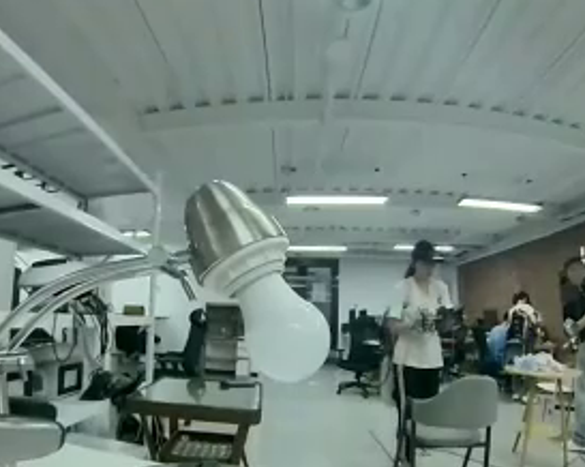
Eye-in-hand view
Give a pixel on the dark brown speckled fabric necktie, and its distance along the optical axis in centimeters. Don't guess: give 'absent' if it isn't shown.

absent

dist the surface at (221, 108) to the surface at (378, 435)? No need to be exact.

about 323 cm

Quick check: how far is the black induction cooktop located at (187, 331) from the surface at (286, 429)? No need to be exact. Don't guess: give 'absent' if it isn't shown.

absent

Give the pixel coordinates of a pale bulb. Don't guess: give 'absent' if it isn't shown.

(286, 328)

Say the depth of the surface at (28, 198). No need to be exact.

about 83 cm

